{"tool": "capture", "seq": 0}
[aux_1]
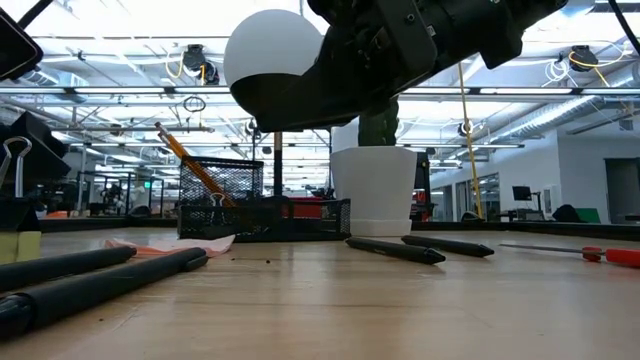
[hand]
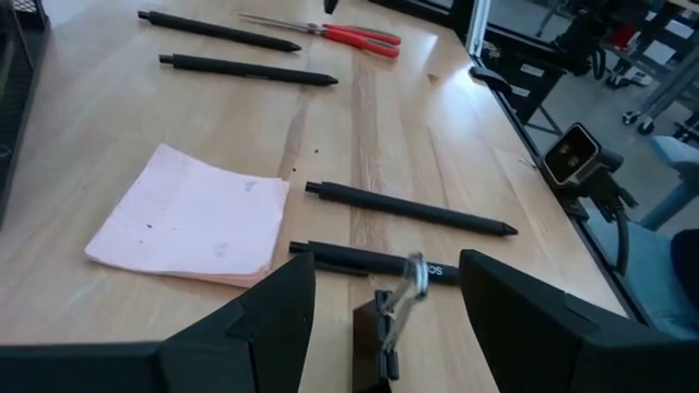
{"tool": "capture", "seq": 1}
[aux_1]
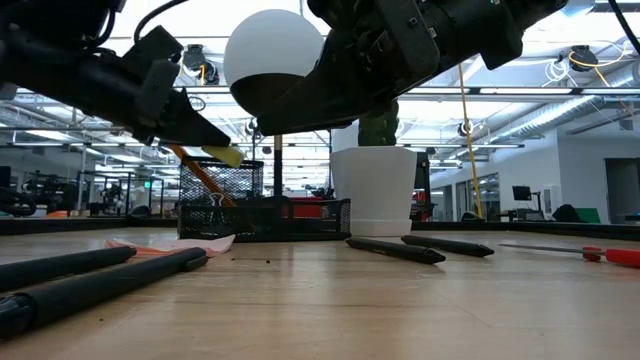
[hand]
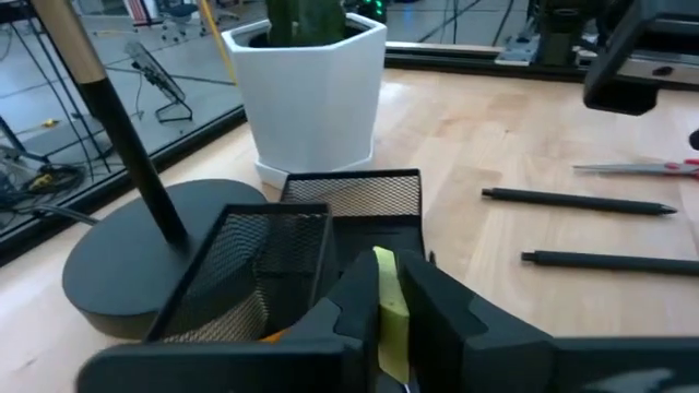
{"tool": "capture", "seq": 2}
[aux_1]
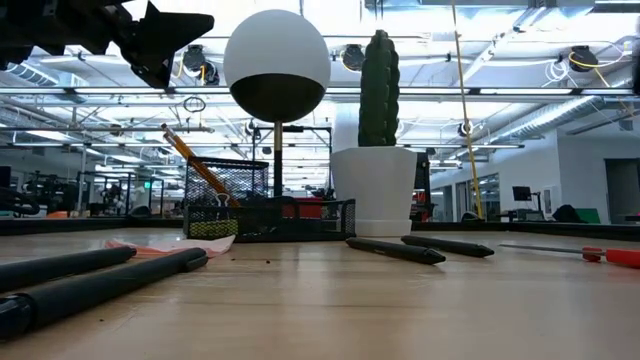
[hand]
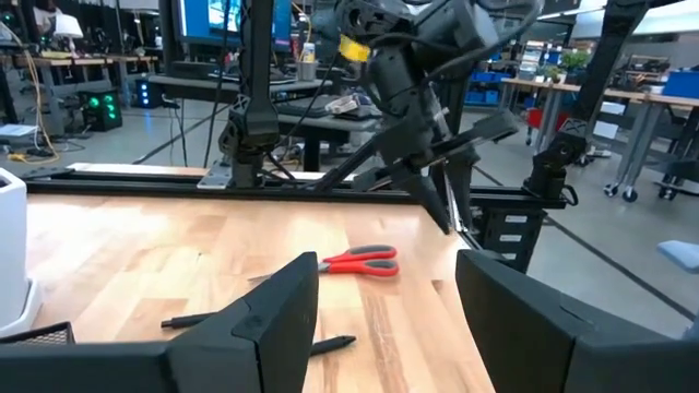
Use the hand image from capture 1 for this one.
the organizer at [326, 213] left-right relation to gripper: left
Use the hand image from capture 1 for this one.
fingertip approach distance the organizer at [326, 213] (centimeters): 5.2
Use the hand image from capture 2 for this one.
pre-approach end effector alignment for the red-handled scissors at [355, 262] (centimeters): left: 0.7 / down: 17.4
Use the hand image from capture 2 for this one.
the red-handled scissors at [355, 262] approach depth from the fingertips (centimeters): 30.2
